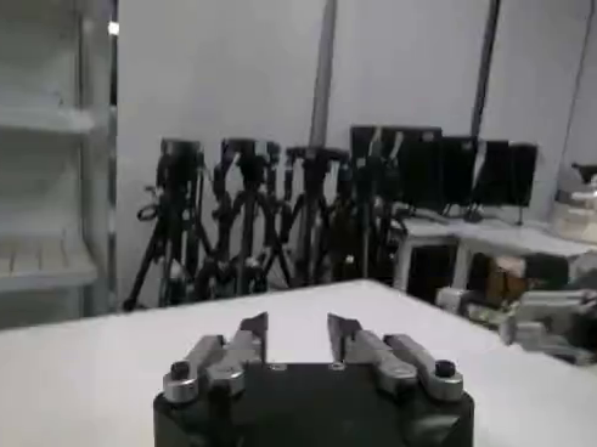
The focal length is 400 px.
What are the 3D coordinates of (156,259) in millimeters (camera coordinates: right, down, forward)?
(-488, 123, 1347)

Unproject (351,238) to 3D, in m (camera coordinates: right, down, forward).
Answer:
(0.203, 0.059, 1.558)

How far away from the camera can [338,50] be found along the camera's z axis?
193.6 cm

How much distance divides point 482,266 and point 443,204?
72.6cm

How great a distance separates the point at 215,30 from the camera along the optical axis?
5.195ft

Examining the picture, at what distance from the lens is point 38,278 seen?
860mm

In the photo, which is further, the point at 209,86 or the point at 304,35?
the point at 304,35

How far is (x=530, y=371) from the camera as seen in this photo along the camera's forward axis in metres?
0.542

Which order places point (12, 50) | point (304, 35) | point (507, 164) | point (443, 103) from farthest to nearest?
point (443, 103) → point (507, 164) → point (304, 35) → point (12, 50)

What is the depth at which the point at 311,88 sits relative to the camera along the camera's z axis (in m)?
1.904

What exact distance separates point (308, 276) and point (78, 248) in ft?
2.509

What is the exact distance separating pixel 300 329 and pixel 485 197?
1790 millimetres

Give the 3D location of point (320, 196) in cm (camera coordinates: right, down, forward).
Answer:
(7.9, -10.2, 151.6)

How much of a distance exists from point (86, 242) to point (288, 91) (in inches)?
44.53

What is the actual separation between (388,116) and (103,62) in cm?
165.6

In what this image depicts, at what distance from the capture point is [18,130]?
3.616ft

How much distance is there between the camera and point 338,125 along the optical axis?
2032mm

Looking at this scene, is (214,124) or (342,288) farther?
(214,124)

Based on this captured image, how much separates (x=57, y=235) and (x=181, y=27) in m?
0.895

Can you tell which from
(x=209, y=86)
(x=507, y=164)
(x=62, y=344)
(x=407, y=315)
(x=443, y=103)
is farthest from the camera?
(x=443, y=103)

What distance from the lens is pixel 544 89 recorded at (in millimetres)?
2960

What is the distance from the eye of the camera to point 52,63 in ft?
3.777

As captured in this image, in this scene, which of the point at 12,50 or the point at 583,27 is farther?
the point at 583,27
